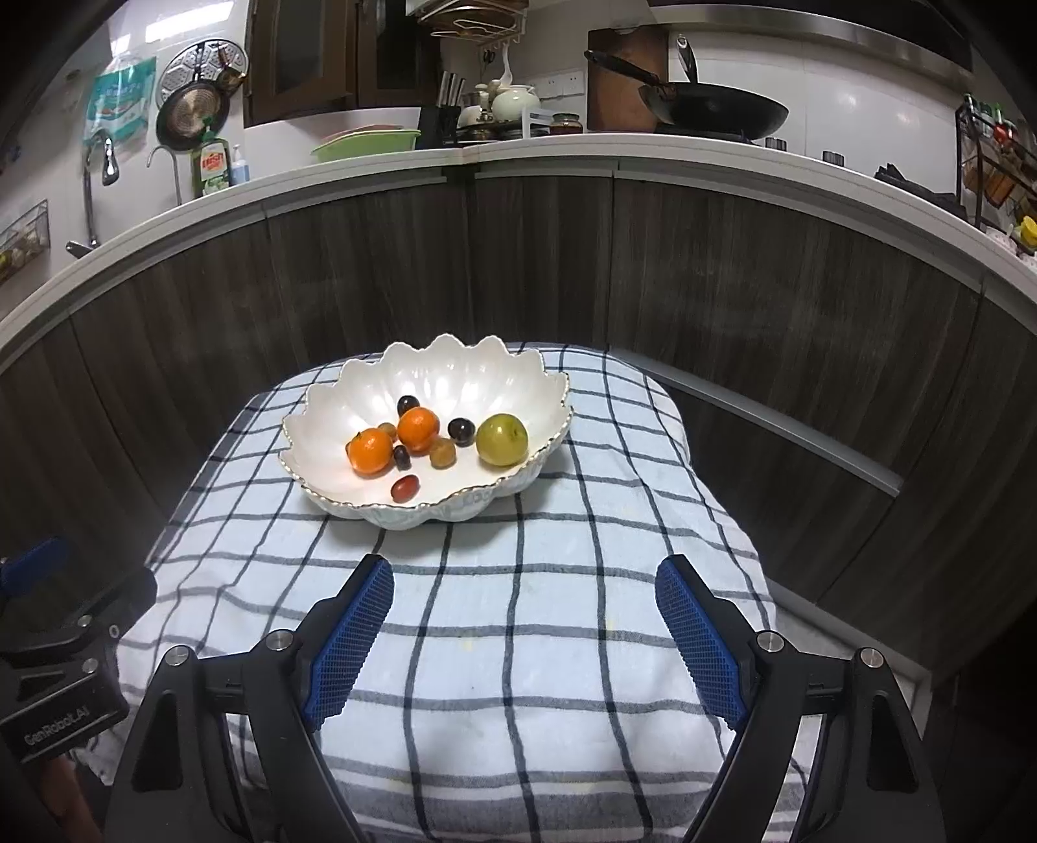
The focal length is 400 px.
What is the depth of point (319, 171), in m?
0.503
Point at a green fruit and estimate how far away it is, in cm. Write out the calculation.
Position in the image: (502, 440)
Edges: (501, 414), (501, 466)
Apparent size = 466 - 414 = 52 px
Real size: about 4.7 cm
Distance from the camera = focal length * real size / apparent size = 400 * 4.7 / 52 = 36.2 cm
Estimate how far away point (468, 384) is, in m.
0.468
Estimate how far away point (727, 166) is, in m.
0.382
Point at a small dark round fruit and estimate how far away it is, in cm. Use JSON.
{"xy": [462, 431], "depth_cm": 39.6}
